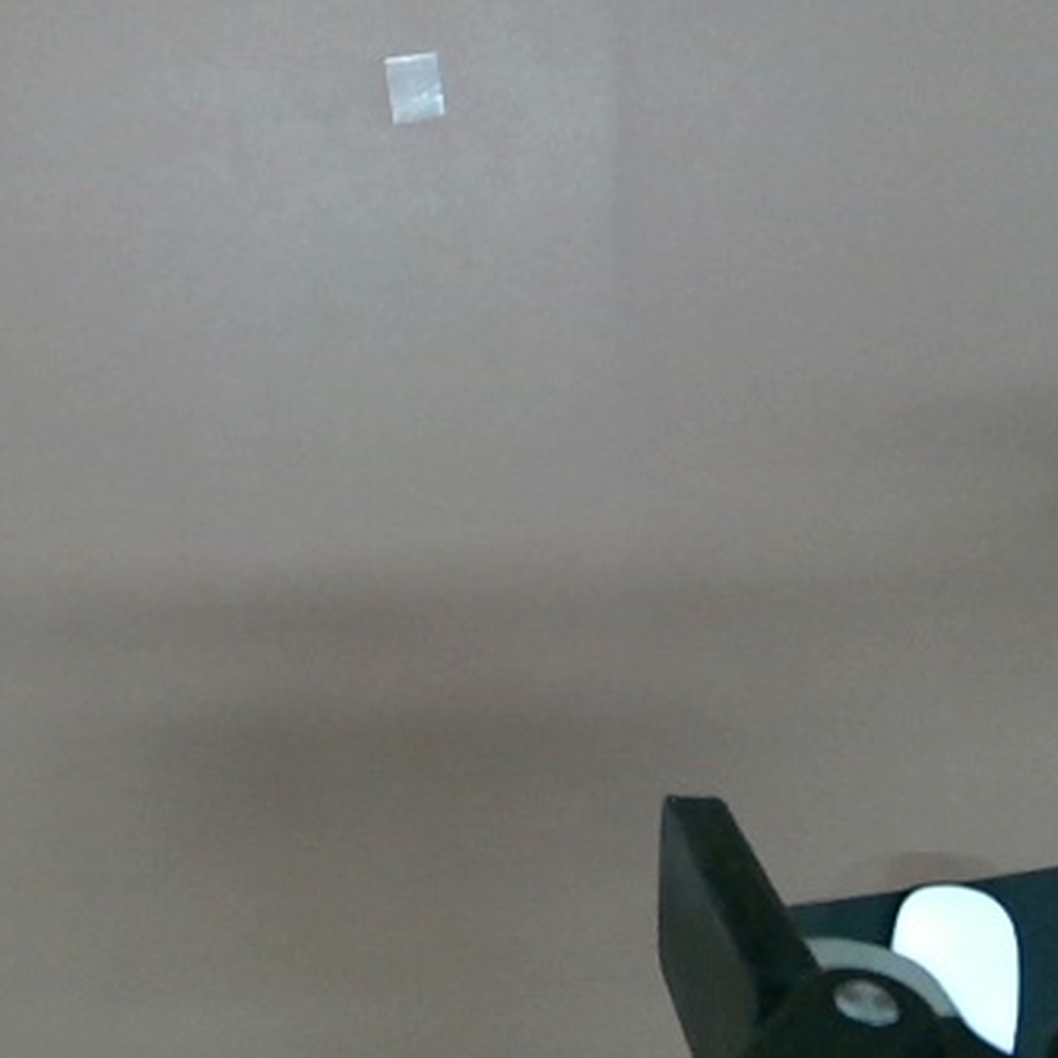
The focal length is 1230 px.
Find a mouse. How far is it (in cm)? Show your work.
Location: (958, 964)
Opposite edges: (912, 893), (1019, 1000)
Apparent size = √((1019 − 912)² + (1000 − 893)²) = 151 px
Real size ≈ 7.2 cm
Distance = focal length × real size ÷ apparent size = 1230 × 7.2 ÷ 151 = 58.6 cm
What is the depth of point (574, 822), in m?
0.579
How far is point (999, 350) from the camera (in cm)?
56.8
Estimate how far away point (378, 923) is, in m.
0.582
